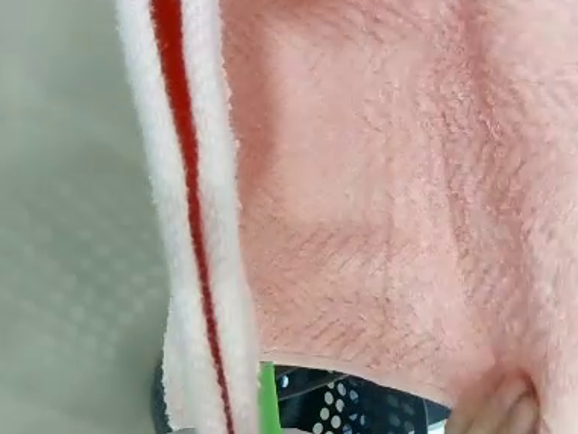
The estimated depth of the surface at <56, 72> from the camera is 47 cm.
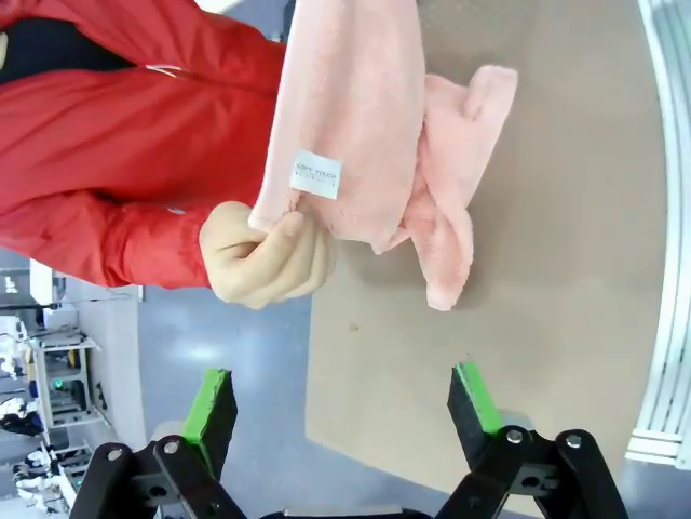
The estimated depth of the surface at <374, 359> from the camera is 68 cm.
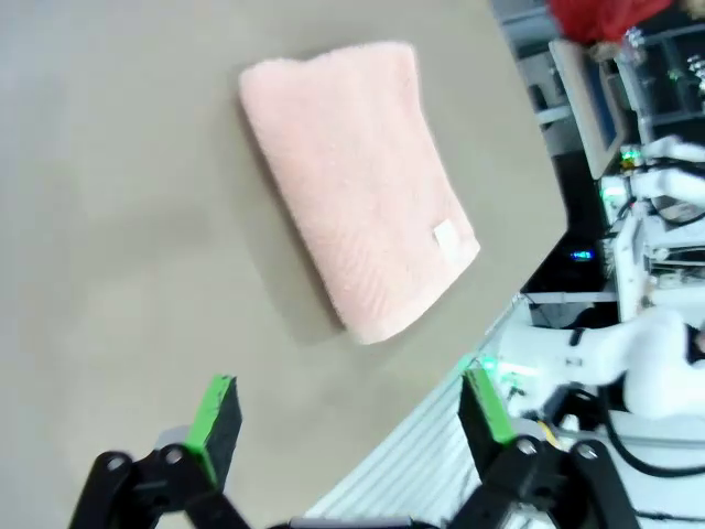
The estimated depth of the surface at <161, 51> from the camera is 28 cm.
